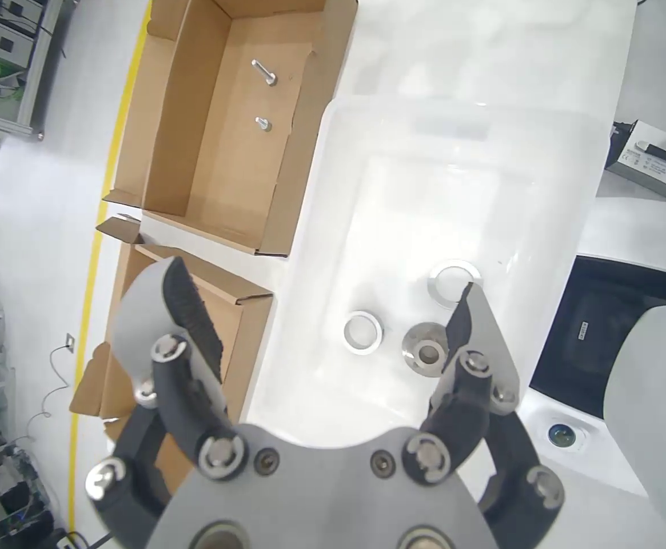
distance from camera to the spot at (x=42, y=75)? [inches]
80 inches
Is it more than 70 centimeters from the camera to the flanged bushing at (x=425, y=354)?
No
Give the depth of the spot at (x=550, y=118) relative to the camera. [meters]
0.25 meters
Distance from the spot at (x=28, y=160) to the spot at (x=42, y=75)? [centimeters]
75 centimeters
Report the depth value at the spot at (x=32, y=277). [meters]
2.10 meters
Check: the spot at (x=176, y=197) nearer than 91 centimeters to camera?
Yes
